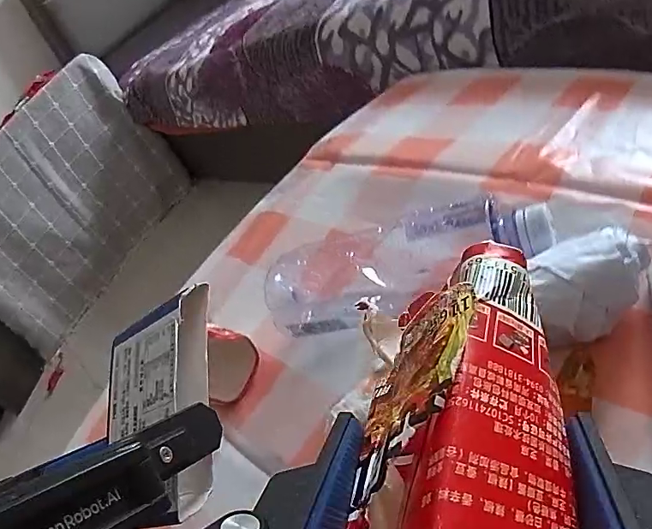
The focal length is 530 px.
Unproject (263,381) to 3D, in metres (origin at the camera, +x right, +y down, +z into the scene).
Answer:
(-0.045, 0.079, 0.358)

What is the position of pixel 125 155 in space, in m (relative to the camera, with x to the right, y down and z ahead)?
(-0.567, -0.298, 1.370)

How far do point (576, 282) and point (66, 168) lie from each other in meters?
1.363

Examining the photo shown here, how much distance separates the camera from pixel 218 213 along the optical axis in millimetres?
1274

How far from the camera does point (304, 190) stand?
1.615ft

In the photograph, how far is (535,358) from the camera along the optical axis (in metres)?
0.115

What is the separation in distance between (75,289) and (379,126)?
1.138 meters

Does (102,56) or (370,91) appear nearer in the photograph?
(370,91)

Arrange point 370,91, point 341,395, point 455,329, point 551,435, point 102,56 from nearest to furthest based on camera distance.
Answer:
1. point 551,435
2. point 455,329
3. point 341,395
4. point 370,91
5. point 102,56

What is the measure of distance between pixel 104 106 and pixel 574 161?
4.283 ft

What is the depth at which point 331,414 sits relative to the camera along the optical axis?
0.306 m

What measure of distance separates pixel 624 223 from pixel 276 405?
245 millimetres

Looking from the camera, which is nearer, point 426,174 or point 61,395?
point 426,174

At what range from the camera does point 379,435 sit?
0.115 m

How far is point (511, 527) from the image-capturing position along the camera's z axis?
0.077 m

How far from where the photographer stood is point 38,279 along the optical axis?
1265 mm

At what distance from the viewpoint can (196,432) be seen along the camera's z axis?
179mm

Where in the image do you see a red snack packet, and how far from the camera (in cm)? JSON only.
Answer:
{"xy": [476, 450], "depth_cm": 9.0}
